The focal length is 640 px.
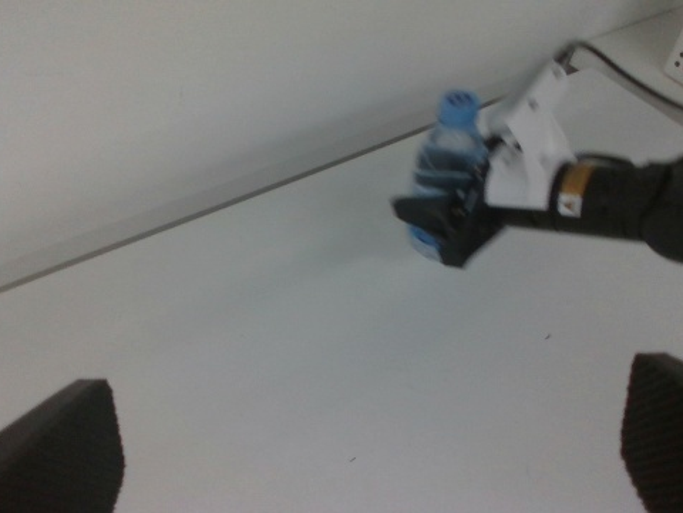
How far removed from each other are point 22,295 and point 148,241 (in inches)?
4.84

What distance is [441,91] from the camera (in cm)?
86.6

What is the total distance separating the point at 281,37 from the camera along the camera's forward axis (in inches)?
25.41

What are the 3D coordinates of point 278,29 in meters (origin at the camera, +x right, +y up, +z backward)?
(-0.062, 0.223, -0.636)

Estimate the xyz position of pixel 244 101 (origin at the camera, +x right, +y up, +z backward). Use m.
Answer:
(-0.102, 0.161, -0.675)

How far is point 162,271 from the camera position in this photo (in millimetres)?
621

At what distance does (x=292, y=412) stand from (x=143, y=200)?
0.294 meters

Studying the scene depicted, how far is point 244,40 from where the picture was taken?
62.3 centimetres

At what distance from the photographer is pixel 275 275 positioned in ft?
2.078

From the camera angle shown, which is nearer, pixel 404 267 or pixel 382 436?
pixel 382 436

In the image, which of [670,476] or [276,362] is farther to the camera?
[276,362]

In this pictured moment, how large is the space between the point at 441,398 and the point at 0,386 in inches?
14.41

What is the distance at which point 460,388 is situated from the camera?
1.881 feet

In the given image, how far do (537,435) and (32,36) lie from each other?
1.709ft

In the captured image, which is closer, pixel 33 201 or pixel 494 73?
pixel 33 201

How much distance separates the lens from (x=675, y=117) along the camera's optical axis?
913mm

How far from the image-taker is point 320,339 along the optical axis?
1.939ft
